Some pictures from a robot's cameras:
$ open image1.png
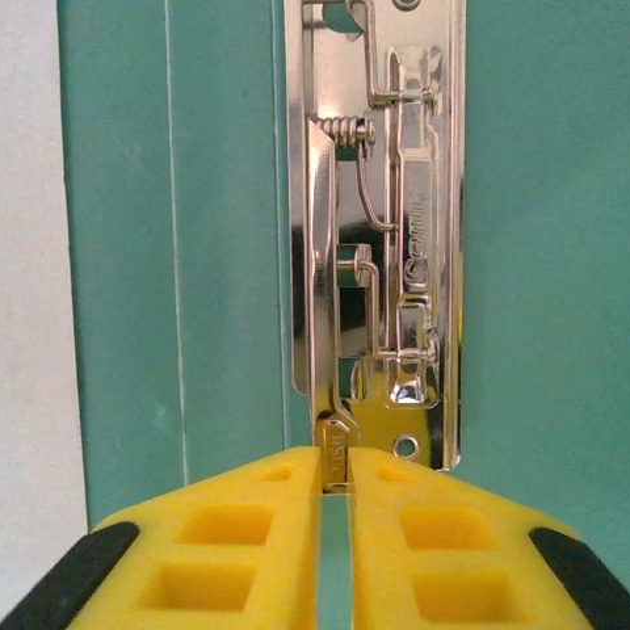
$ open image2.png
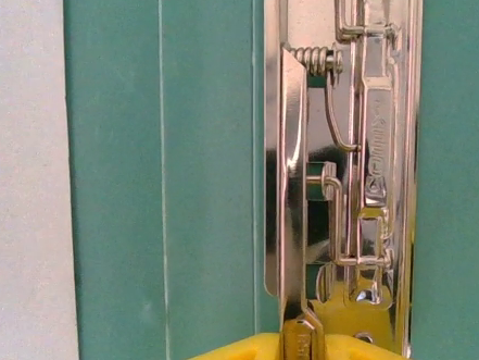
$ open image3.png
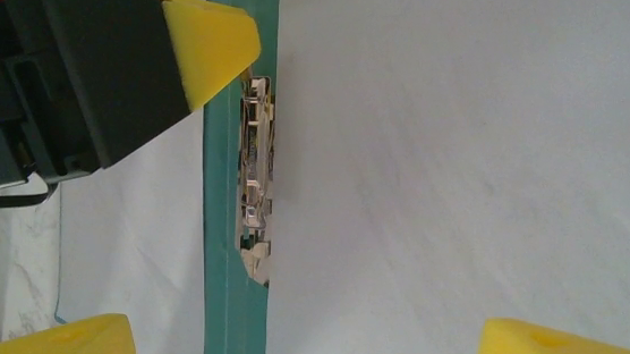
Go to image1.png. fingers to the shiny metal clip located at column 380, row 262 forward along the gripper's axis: 1.6 centimeters
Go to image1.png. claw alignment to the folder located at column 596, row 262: right 5.3 centimeters, then up 3.0 centimeters
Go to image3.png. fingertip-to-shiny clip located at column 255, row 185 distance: 12.3 centimeters
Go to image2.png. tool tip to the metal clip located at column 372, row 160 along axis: 1.7 centimeters
